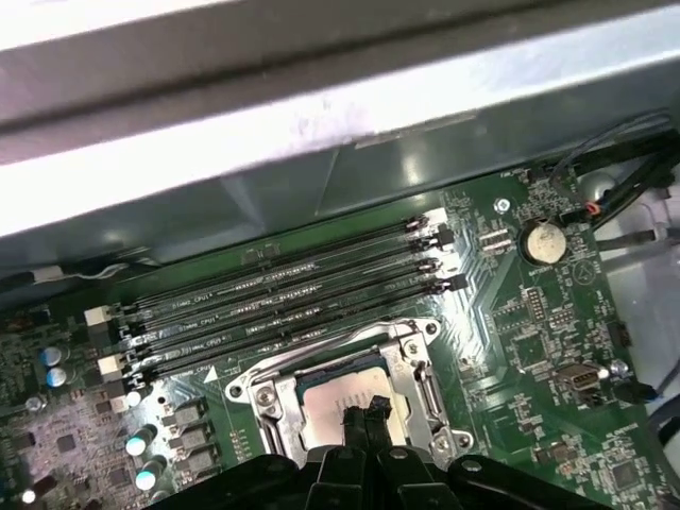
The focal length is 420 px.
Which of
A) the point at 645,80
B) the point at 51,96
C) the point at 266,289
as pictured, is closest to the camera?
the point at 51,96

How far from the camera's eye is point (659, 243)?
0.765 feet

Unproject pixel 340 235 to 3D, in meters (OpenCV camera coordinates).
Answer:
(0.001, -0.012, 0.198)

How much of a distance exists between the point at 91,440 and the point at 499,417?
188 millimetres

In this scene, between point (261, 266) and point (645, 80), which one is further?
point (261, 266)

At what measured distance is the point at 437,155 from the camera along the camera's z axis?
0.443 ft

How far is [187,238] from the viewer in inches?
6.50

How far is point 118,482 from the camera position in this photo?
0.601 ft

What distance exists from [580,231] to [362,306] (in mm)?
119

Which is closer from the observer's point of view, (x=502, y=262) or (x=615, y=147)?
(x=502, y=262)

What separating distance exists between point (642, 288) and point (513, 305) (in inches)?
3.37

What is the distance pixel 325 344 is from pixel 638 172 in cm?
19.3

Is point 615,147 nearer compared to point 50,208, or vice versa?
point 50,208

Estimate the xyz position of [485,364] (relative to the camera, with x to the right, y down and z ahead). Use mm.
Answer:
(71, 51, 204)

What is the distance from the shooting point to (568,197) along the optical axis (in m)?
0.21

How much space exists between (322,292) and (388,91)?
152mm

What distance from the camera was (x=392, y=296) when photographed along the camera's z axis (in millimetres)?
199

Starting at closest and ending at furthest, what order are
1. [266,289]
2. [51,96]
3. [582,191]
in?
[51,96] → [266,289] → [582,191]

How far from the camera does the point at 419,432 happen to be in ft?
0.63

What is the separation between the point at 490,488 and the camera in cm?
9.7

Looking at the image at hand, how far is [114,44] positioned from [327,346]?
16.3 cm

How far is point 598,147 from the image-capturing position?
0.769 ft

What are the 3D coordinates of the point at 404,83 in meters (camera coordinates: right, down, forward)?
(0.008, -0.021, 0.049)
